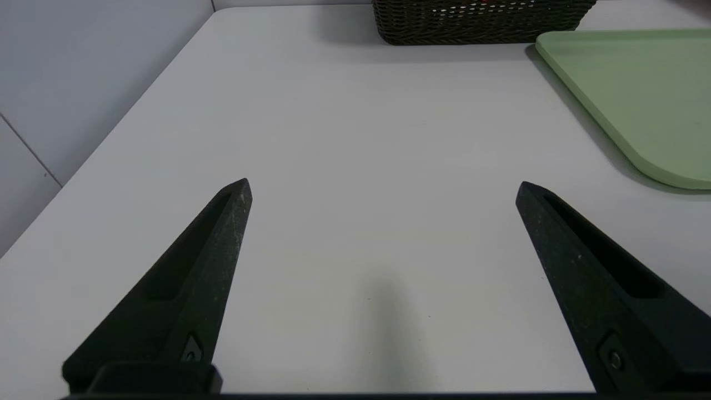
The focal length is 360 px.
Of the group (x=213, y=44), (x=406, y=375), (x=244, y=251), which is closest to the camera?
(x=406, y=375)

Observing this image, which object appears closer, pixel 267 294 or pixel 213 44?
pixel 267 294

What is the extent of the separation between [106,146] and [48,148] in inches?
1.55

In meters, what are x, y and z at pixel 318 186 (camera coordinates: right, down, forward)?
(-0.026, -0.011, 0.259)

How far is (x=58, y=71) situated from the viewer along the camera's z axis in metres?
0.28

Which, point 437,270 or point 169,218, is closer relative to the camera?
point 437,270

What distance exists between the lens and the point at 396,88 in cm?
36.0

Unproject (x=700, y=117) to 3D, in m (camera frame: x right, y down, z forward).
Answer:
(0.298, -0.073, 0.306)

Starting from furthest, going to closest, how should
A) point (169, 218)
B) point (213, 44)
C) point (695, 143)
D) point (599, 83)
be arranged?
point (213, 44) > point (599, 83) > point (695, 143) > point (169, 218)

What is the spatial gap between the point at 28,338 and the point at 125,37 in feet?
0.98

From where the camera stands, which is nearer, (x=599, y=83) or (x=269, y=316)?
(x=269, y=316)

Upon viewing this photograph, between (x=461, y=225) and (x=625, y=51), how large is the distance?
35.4cm

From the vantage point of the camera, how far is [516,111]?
12.76 inches

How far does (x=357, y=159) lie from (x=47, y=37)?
251 millimetres

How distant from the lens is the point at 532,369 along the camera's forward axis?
165 millimetres

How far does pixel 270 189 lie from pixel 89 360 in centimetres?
20.0

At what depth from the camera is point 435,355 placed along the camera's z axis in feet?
0.56

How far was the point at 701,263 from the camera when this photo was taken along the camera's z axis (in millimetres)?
204

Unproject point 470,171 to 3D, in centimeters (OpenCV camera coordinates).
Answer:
(8.6, -2.3, 26.7)

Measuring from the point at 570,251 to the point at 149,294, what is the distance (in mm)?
101

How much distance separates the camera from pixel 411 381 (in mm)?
163

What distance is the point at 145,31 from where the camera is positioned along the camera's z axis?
0.39 m

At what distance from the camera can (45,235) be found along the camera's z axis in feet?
0.76
